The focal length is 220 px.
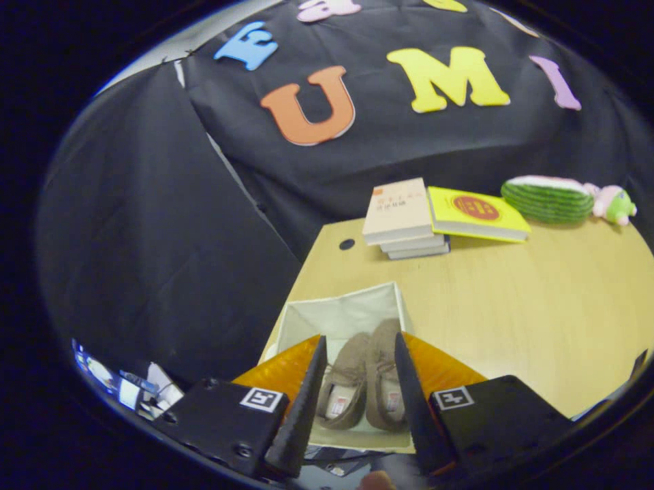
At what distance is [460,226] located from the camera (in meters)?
0.423

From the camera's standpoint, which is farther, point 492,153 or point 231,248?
point 231,248

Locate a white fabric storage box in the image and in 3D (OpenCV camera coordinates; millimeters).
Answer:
(339, 313), at (19, 132, 353)

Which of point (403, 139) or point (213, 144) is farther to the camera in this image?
point (213, 144)

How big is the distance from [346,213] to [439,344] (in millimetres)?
650

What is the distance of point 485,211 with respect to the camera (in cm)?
44.0

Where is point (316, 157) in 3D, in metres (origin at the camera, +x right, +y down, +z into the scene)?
(-0.047, -0.356, 0.726)

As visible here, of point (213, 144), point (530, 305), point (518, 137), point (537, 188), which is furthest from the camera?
point (213, 144)

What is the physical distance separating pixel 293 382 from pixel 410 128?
0.746 meters

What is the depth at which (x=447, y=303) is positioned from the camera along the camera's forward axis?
0.391 m

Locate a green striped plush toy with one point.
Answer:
[564, 199]

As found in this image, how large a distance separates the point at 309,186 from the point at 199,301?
67.0 cm

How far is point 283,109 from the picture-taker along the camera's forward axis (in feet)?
2.016

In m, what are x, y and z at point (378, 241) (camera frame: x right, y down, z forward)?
(0.122, -0.010, 0.514)

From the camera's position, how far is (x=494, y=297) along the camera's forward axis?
13.37 inches

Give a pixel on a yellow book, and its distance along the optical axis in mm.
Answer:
[477, 214], 432 mm

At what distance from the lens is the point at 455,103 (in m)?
0.450

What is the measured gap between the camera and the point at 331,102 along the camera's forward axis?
568 millimetres

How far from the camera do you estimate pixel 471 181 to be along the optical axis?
0.612m

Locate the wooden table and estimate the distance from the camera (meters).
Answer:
[530, 306], 0.271 meters

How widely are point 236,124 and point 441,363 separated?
93.4 centimetres
